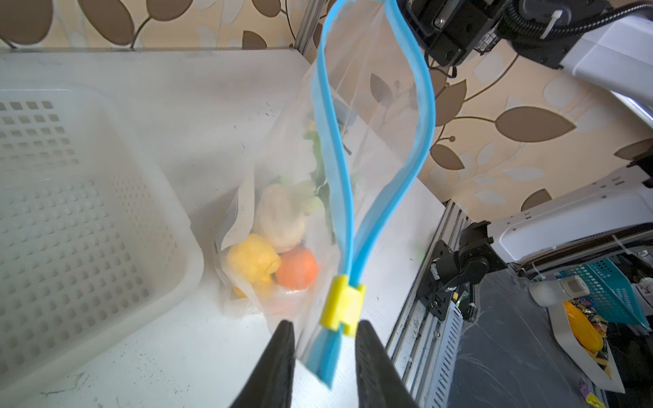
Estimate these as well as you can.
- pixel (553,41) depth from viewpoint: 0.248 m
- pixel (398,250) vs pixel (134,392) nearer camera: pixel (134,392)
- range to pixel (478,161): 0.668 m
